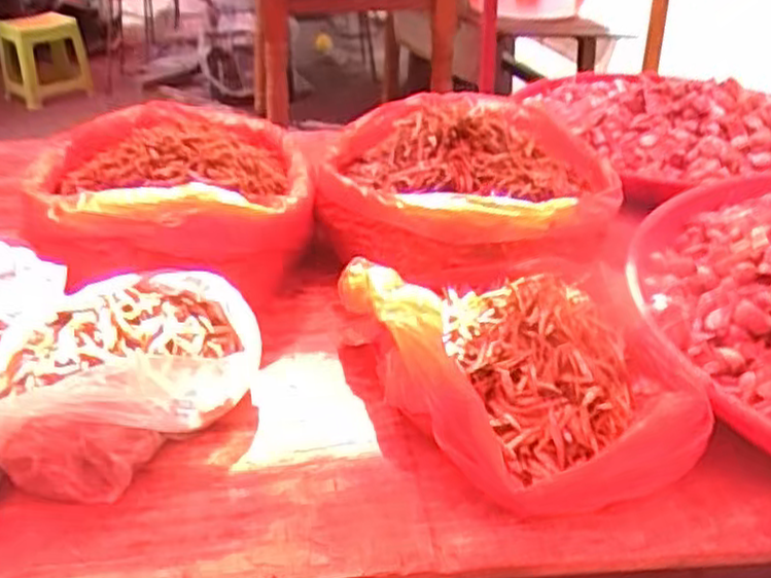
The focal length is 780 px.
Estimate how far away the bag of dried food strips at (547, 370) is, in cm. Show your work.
Edges: (360, 257), (575, 513)
Actual span ≈ 28.4 cm
Apparent span = √((575 − 360)² + (513 − 257)²) = 334 px
Distance = focal length × actual span ÷ apparent span = 780 × 28.4 ÷ 334 = 66.3 cm
